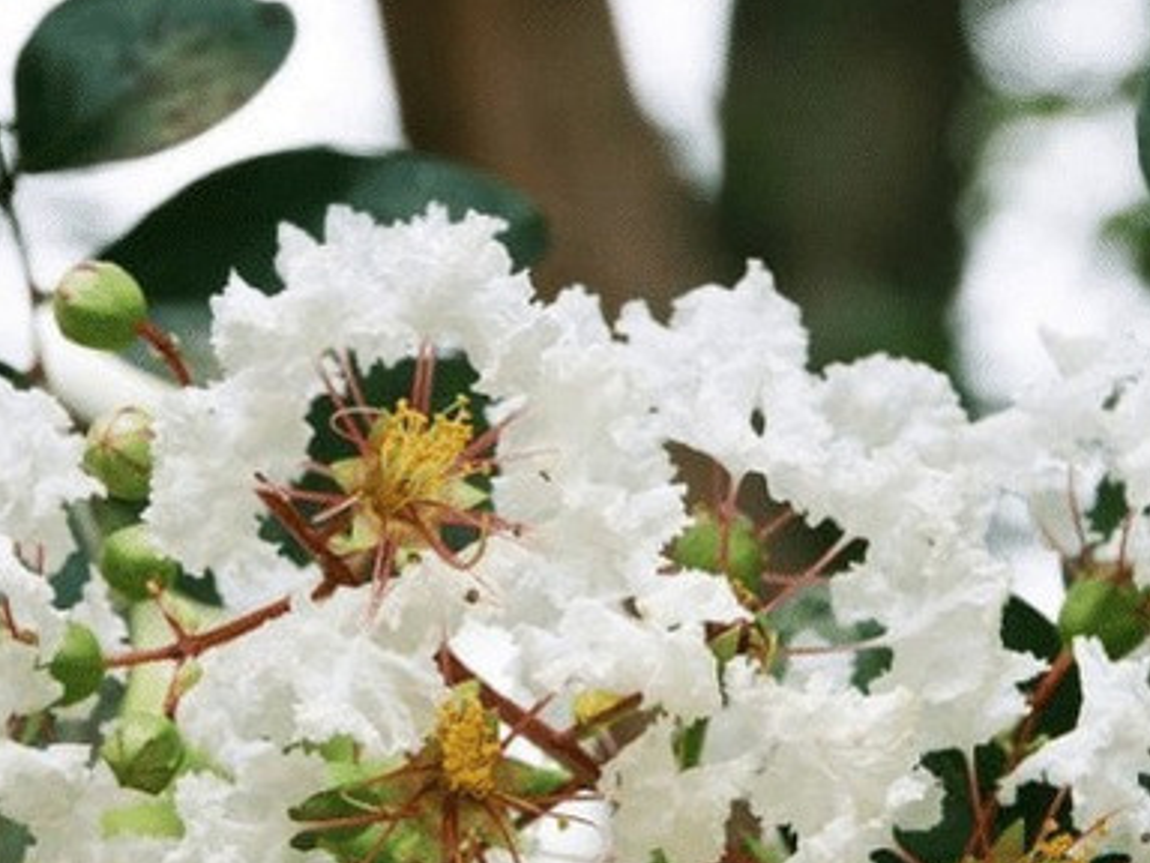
depth at the small green fruit capsule near (100, 307) - 36 centimeters
the green leaf near (297, 199) / the small green fruit capsule near (100, 307) distance - 6 centimeters
camera range to point (378, 250) - 34 centimeters
